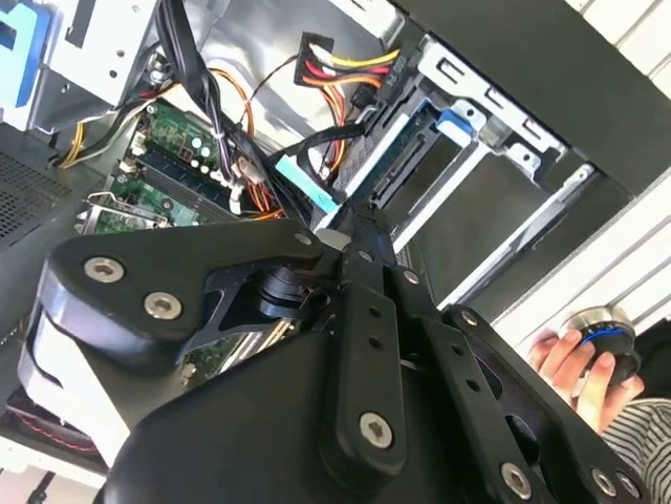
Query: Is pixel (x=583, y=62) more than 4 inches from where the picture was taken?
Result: yes
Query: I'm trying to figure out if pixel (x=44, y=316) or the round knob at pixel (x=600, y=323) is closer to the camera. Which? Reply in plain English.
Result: Between pixel (x=44, y=316) and the round knob at pixel (x=600, y=323), the one closer to the camera is pixel (x=44, y=316).
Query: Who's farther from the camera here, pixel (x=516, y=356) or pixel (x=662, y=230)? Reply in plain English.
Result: Seen from the camera, of pixel (x=516, y=356) and pixel (x=662, y=230) the further one is pixel (x=662, y=230).
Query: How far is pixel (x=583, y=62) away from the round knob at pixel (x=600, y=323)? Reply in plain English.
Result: As the crow flies, pixel (x=583, y=62) to the round knob at pixel (x=600, y=323) is 13.6 inches.
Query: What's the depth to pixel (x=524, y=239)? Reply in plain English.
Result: Pixel (x=524, y=239) is at a depth of 8.1 inches.
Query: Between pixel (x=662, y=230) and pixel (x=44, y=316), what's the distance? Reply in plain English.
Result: The estimated distance from pixel (x=44, y=316) to pixel (x=662, y=230) is 18.7 inches.
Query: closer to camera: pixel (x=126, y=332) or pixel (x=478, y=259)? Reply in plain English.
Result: Of pixel (x=126, y=332) and pixel (x=478, y=259), nearest the camera position is pixel (x=126, y=332).
